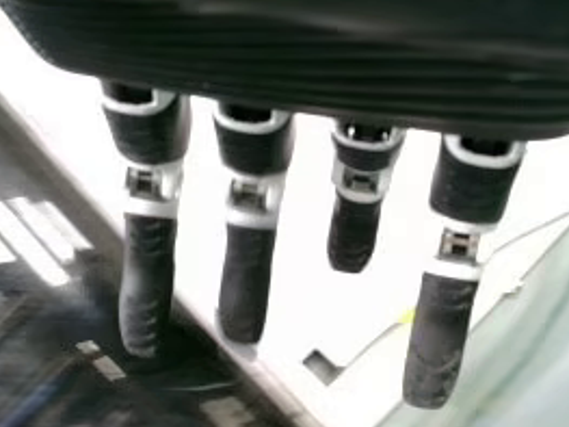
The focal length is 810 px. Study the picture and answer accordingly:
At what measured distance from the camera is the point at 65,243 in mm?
179

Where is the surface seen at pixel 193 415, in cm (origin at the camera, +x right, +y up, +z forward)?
(-2.0, -4.4, 17.2)

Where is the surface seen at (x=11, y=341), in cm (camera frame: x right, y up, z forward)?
(-6.2, -2.8, 17.5)

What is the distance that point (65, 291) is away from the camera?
17.7 cm

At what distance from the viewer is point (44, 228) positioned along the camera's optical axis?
179mm

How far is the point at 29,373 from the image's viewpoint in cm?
17.4

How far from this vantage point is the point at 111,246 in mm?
179

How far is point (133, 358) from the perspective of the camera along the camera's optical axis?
6.86 inches

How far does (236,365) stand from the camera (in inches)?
6.85

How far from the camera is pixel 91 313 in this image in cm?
17.6

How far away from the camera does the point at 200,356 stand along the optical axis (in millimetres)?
174
